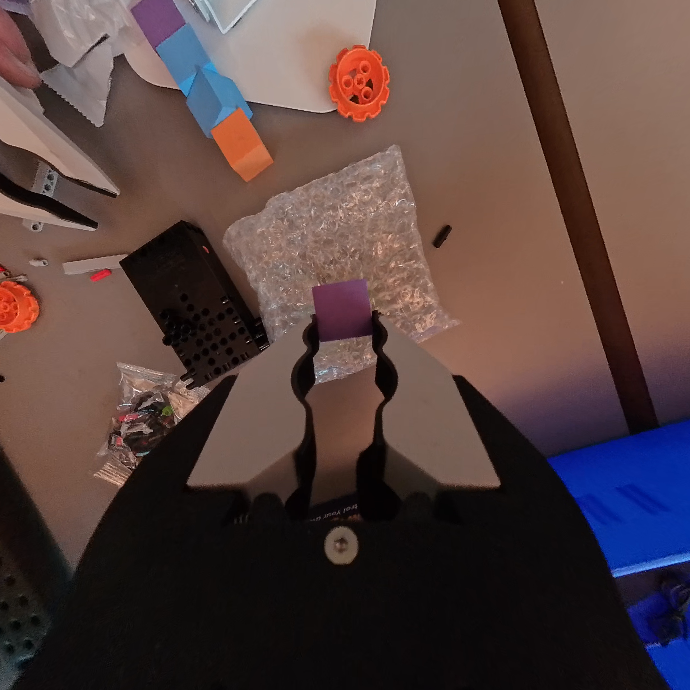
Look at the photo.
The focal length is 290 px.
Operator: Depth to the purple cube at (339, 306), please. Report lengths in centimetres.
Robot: around 13.1cm
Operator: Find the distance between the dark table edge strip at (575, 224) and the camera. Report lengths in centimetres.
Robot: around 20.2cm
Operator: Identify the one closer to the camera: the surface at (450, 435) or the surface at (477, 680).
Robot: the surface at (477, 680)
